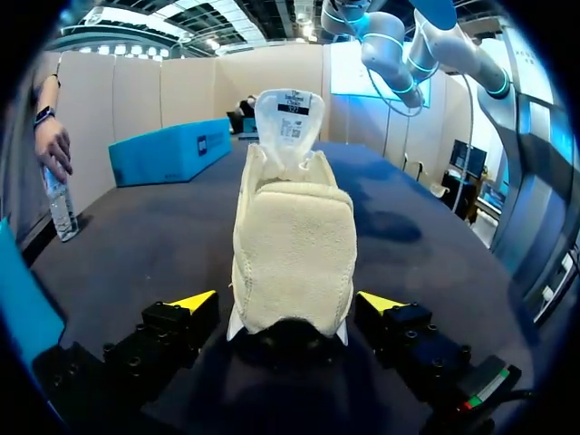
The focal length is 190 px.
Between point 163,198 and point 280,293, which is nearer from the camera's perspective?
point 280,293

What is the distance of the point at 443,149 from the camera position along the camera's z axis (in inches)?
67.63

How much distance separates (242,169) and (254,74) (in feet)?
7.467

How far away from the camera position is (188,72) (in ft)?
5.575

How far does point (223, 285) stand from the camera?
0.569 ft

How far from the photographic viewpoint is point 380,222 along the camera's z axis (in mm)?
282

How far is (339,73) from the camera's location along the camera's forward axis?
1.513 metres

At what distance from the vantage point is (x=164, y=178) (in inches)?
16.09

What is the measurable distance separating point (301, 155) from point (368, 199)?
8.62 inches

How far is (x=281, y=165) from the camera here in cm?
20.7

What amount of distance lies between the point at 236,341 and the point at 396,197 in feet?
1.322

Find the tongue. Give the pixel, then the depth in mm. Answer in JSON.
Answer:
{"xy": [288, 118], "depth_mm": 187}

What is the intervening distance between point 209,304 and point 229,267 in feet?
0.343

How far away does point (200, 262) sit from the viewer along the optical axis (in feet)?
0.649

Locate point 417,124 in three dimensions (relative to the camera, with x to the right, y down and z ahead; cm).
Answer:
(148.8, -112.6, 163.3)

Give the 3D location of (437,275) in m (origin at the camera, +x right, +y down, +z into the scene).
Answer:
(0.187, 0.067, 0.181)

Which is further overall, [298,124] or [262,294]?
[298,124]

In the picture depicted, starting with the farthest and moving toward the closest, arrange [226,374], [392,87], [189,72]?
[189,72], [392,87], [226,374]

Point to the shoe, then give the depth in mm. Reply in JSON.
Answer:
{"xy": [292, 253], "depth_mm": 68}
